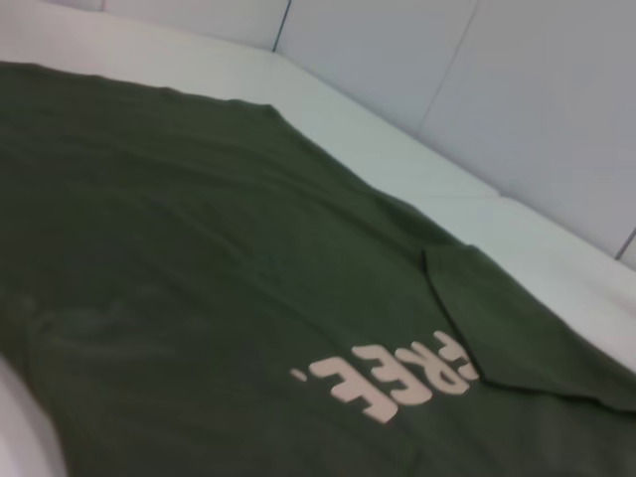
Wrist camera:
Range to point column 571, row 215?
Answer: 0.916 m.
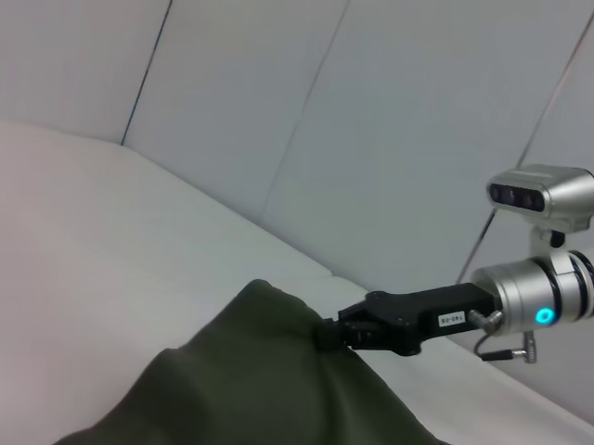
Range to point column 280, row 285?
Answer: 0.798 m.
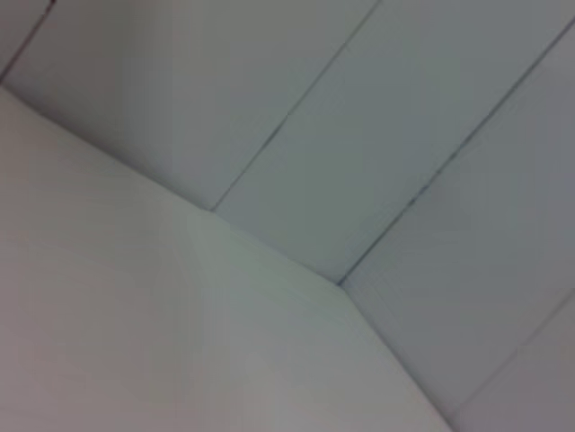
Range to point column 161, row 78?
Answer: 0.847 m.
